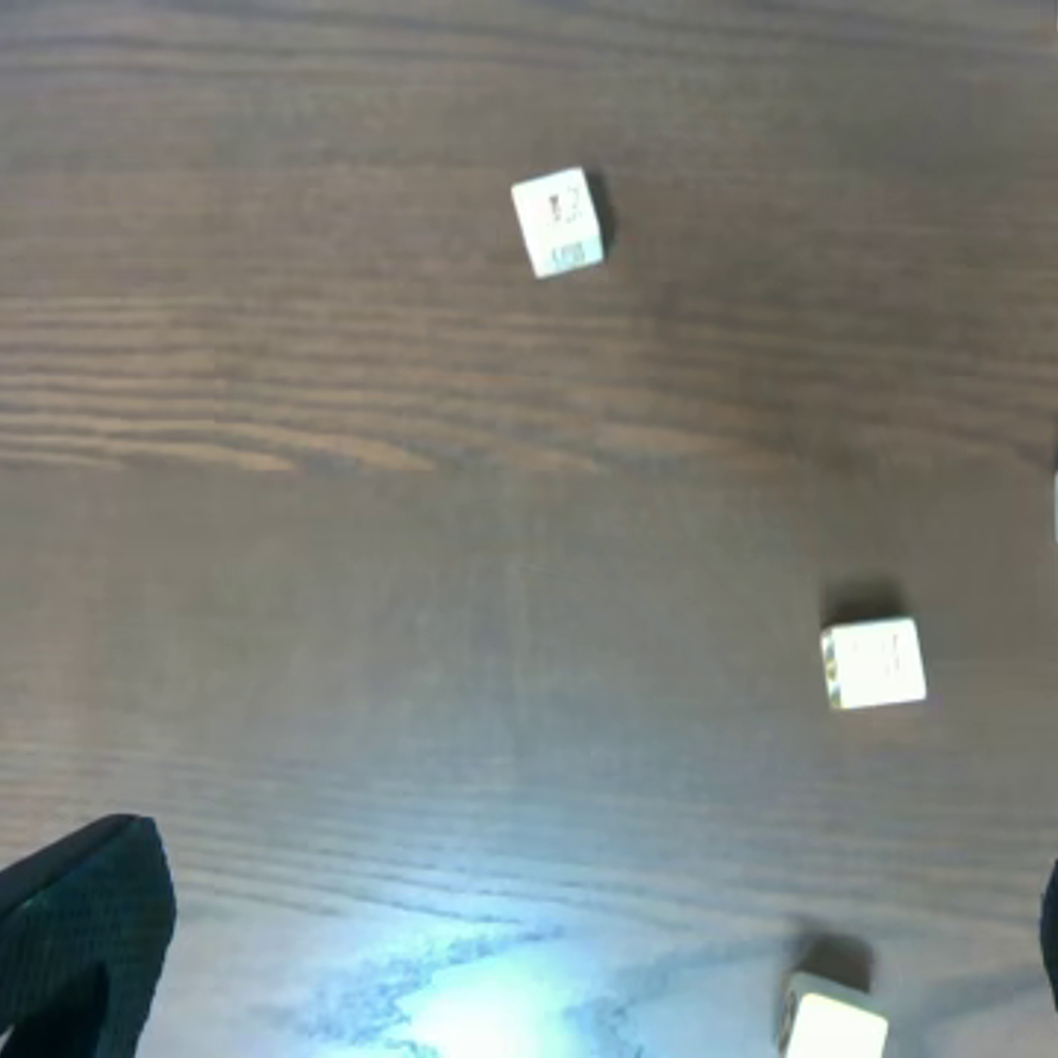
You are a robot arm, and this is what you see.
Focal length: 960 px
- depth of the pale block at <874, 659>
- About 35 cm.
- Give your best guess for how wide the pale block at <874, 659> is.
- Around 3 cm across.
